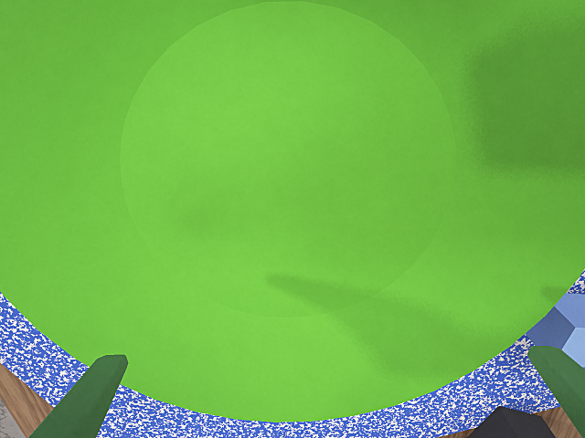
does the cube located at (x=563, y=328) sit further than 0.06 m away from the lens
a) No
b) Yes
b
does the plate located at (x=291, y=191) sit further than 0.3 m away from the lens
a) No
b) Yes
a
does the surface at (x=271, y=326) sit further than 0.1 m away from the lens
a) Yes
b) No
a
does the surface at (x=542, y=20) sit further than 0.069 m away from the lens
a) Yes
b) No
a
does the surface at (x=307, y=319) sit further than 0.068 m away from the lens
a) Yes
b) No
a
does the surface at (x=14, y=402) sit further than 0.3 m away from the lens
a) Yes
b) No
b
